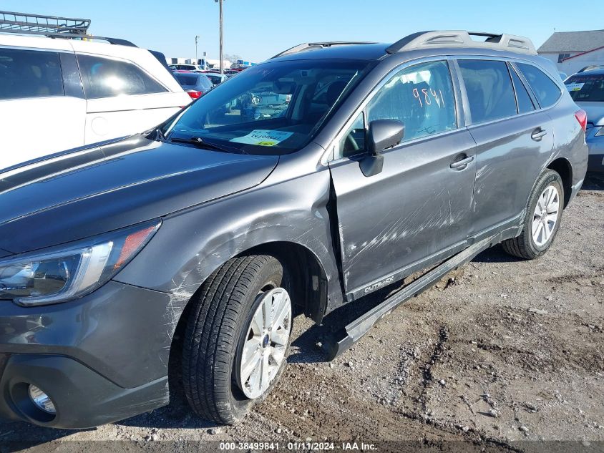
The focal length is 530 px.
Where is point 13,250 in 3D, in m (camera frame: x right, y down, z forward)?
(-1.13, 0.09, 2.08)

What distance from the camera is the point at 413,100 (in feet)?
11.1

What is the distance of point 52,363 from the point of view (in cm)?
197

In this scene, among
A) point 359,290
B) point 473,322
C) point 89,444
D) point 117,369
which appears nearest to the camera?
point 117,369

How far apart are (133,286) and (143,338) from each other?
218 mm

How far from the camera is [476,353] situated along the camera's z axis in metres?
3.30

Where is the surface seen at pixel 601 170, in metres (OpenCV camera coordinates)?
(4.42, -0.82, 7.87)

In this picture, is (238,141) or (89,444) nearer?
(89,444)

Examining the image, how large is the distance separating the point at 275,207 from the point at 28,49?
13.4 feet

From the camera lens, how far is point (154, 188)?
2.40 m

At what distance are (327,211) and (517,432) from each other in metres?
1.42

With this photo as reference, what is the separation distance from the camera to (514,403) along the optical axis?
110 inches

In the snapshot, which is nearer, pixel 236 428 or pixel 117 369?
pixel 117 369

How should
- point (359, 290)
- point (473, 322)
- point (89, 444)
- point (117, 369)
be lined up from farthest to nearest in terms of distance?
1. point (473, 322)
2. point (359, 290)
3. point (89, 444)
4. point (117, 369)

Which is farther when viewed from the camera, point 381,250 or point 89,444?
point 381,250

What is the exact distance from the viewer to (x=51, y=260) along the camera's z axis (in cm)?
203

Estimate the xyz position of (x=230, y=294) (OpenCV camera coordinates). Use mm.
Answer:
(-316, 302, 2369)

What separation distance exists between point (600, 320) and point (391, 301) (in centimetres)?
163

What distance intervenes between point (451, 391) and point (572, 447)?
0.62 metres

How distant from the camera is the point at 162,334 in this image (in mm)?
2172

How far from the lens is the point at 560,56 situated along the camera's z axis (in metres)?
62.2

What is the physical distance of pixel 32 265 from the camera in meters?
2.02

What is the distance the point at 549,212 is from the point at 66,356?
14.0ft
